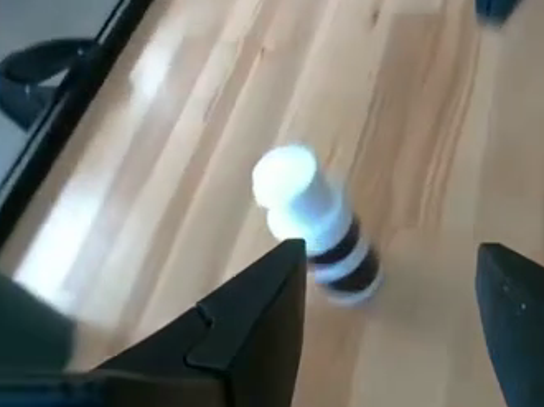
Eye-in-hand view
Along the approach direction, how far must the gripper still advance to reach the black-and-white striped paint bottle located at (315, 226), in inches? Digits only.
3.9
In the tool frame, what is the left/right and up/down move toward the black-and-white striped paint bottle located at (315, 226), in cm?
left 2.2; down 3.5
